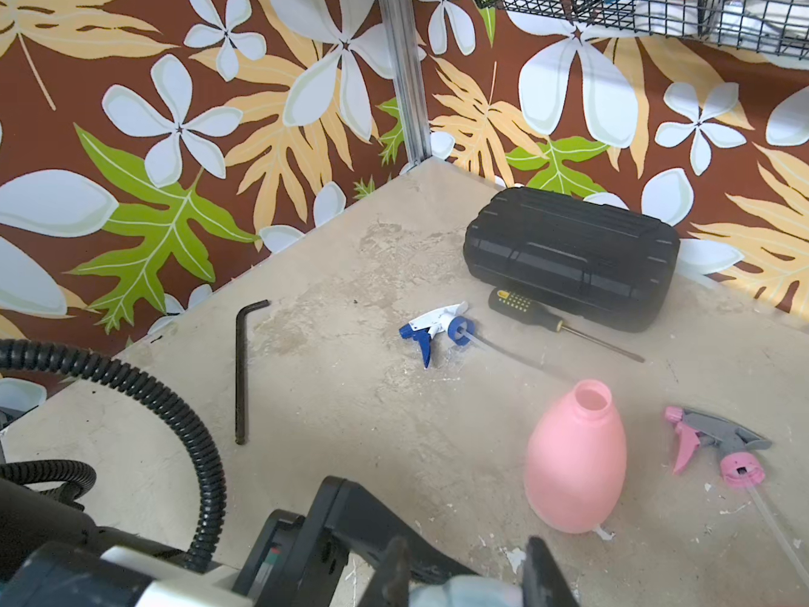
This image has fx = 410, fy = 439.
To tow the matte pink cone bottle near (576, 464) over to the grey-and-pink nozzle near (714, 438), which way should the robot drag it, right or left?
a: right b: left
a
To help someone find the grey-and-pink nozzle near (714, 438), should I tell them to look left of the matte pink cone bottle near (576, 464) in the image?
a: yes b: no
b
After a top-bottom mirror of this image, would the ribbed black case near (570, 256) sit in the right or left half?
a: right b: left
a
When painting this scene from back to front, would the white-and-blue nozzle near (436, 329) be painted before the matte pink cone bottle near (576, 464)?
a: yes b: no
a
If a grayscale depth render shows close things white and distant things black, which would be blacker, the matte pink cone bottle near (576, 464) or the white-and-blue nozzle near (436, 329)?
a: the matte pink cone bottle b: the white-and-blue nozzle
b
